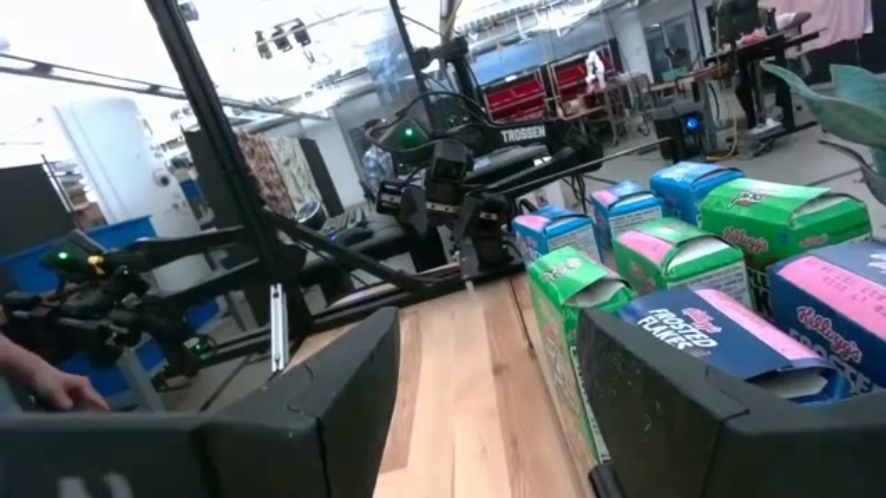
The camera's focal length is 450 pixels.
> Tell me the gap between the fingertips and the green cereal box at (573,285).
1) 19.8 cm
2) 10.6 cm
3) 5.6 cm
2
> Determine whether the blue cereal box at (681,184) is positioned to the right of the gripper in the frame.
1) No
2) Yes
2
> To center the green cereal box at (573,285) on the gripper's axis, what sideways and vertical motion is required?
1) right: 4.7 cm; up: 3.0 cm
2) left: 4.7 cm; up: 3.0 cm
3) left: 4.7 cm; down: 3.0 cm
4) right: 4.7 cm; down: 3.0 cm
4
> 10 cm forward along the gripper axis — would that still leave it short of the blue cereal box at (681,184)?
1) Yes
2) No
1
